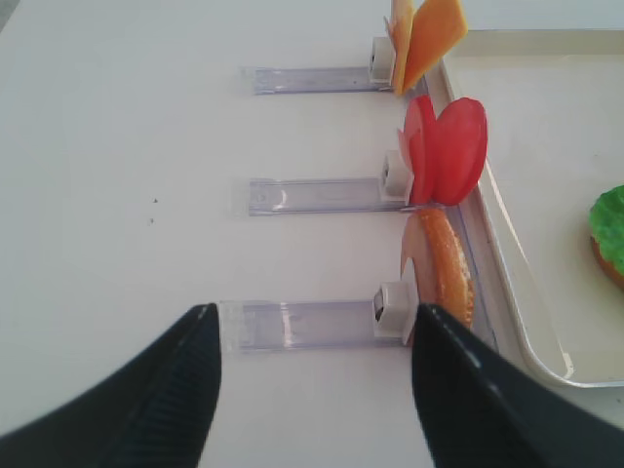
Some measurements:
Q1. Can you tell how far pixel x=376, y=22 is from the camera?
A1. Around 56.6 cm

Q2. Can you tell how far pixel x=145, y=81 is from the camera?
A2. Around 51.7 cm

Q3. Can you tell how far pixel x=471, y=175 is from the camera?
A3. Around 34.4 cm

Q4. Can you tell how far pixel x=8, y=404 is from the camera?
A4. Around 32.8 cm

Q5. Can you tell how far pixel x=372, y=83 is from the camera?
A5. Around 49.2 cm

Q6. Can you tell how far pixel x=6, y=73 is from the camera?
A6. Around 53.4 cm

